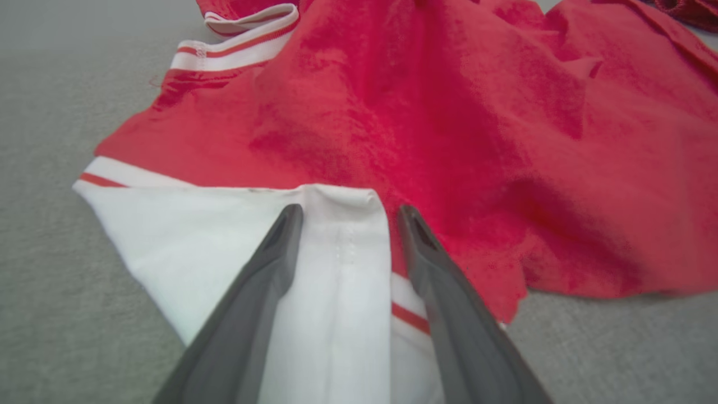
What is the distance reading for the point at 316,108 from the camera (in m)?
0.117

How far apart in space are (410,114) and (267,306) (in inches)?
3.90

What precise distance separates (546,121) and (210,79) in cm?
17.1

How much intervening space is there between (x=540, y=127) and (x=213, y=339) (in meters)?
0.130

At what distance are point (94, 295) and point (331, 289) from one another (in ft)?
0.273

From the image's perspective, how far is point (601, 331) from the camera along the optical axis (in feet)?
0.301

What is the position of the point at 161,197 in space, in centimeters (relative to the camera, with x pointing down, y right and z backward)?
(0.2, -7.9, -10.8)

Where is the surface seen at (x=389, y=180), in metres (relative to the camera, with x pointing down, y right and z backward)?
(-0.005, 0.013, -0.115)

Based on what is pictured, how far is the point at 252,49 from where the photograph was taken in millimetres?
160

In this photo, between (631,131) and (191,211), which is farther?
(631,131)

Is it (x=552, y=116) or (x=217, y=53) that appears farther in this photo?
(x=217, y=53)

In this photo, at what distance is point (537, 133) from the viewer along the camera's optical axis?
10.5 centimetres

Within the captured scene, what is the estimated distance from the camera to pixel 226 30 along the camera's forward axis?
18.0 cm

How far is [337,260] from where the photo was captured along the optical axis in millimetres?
97

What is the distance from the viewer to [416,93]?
0.420ft

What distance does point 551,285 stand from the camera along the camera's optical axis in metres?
0.098

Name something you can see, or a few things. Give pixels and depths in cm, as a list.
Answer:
- garment (449, 141): 11.5 cm
